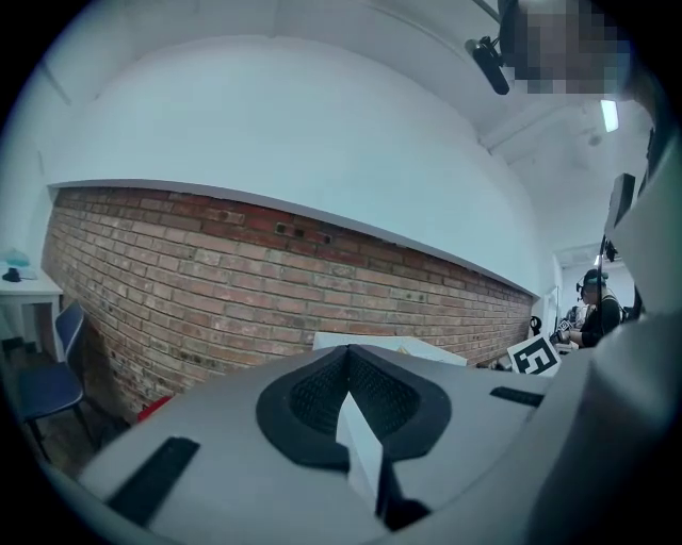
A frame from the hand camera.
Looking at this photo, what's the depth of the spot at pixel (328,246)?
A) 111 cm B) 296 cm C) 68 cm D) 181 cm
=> C
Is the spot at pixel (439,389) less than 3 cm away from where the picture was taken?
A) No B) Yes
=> A
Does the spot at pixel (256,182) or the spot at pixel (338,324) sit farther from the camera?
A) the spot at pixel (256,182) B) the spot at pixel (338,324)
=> B
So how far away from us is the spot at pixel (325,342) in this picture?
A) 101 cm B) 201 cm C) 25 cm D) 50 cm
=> D
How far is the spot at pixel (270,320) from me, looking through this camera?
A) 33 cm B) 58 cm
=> B
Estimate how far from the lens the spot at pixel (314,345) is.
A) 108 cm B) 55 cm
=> B
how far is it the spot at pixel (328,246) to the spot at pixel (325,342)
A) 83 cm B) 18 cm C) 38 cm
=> C
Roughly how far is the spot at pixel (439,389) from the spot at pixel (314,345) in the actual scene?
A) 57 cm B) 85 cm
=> A
